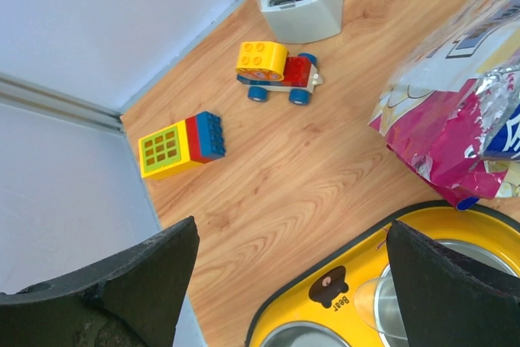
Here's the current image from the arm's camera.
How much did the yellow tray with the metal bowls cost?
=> I can't tell its price from the photo.
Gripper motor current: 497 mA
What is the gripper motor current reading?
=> 497 mA
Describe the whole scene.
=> A wood-patterned floor beside a pale wall holds a stack of toy bricks and a small wheeled toy made of bricks. A shiny pink and white plastic package lies on the right, above a yellow tray with metal bowls and a dark animal-face picture. Two dark gripper fingers reach in from the bottom of the view.
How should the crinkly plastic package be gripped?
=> Gently, without tearing the plastic
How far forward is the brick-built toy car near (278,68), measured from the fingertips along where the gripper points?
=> approximately 26.4 cm
